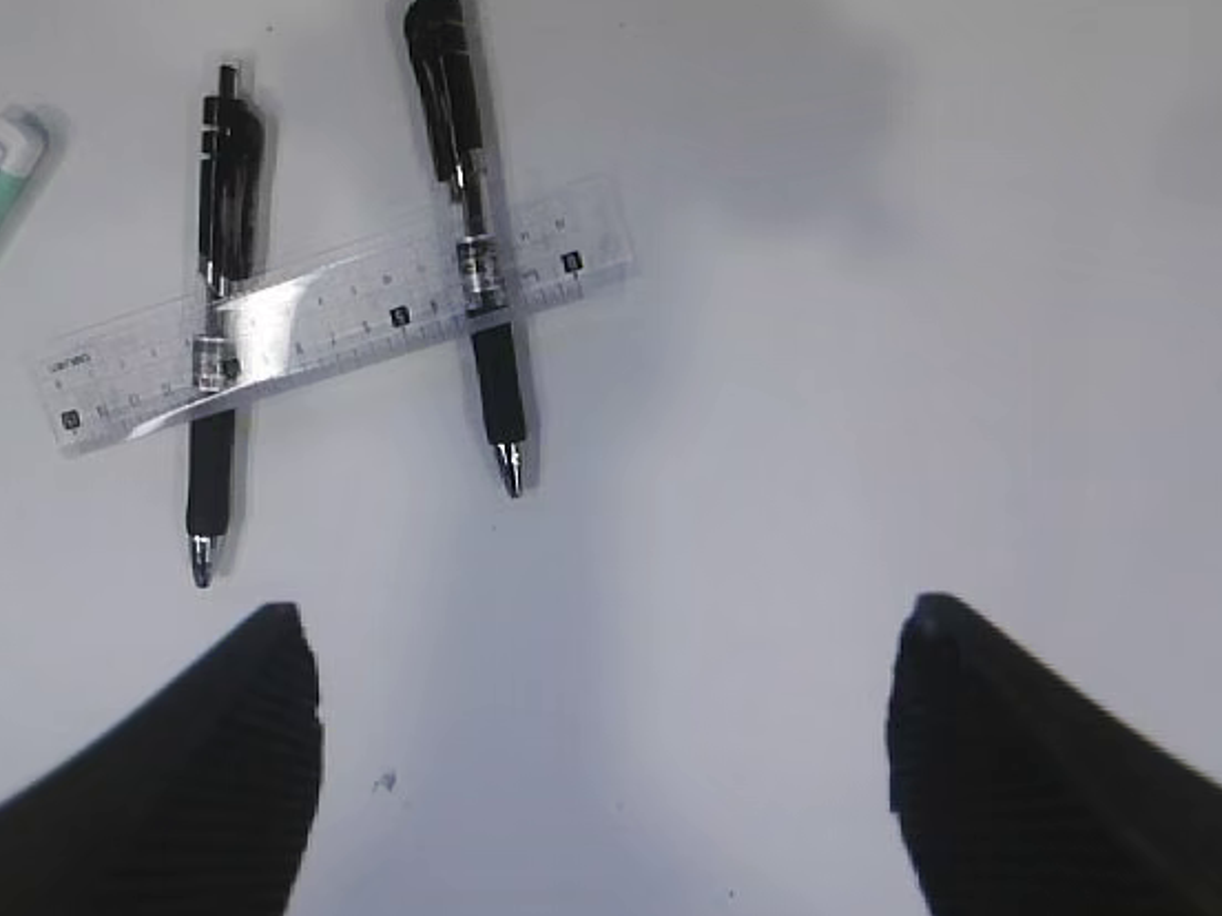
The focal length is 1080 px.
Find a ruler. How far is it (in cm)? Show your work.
Position in the image: (377, 299)
Edge pixels: (43, 400), (623, 217)
Span in the image = sqrt((623 - 43)^2 + (400 - 217)^2) = 608 px
Actual span: about 17.3 cm
Depth = focal length * actual span / span in the image = 1080 * 17.3 / 608 = 30.7 cm
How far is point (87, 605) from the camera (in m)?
0.328
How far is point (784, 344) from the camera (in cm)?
29.8
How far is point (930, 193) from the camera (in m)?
0.290
